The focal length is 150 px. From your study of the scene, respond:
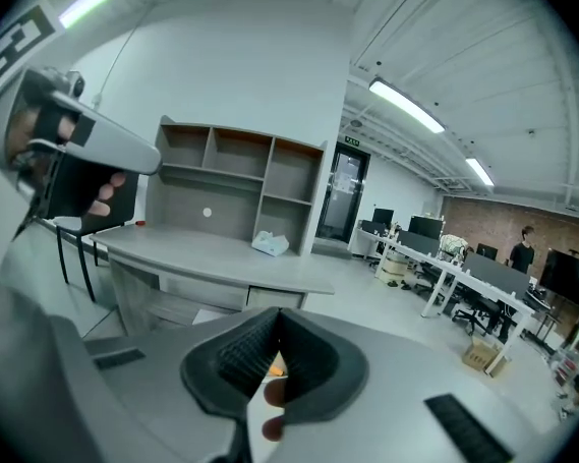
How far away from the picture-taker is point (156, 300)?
0.682 metres

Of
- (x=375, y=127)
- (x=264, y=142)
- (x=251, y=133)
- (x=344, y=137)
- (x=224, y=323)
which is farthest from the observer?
(x=344, y=137)

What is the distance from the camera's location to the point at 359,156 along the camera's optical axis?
11.435 feet

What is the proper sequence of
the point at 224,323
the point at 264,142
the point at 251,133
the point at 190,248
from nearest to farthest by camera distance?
the point at 224,323 < the point at 190,248 < the point at 251,133 < the point at 264,142

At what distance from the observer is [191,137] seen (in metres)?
0.690

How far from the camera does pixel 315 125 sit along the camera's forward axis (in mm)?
770

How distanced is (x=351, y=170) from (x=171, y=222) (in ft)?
12.680

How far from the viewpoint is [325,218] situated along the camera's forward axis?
3.743 meters

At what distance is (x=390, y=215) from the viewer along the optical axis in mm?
2862

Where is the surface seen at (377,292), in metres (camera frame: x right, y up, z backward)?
(1.399, -0.964, -2.155)

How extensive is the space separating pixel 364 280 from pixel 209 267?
2.758 meters

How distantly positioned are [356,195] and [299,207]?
3.362 metres

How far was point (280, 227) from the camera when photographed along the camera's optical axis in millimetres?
879

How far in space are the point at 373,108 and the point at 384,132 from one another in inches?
23.38

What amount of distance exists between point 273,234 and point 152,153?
31.39 inches

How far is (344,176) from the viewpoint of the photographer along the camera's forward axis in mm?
3565

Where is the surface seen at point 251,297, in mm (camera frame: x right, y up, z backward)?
(-138, -244, -524)

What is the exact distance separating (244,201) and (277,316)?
795 millimetres

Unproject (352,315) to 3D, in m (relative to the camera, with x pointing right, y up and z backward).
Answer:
(0.706, -0.932, -1.499)

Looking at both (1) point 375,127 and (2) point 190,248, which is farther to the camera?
(1) point 375,127

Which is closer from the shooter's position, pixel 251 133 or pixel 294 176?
pixel 251 133

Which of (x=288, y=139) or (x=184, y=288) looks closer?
(x=288, y=139)

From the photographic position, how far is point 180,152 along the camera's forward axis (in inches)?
27.53
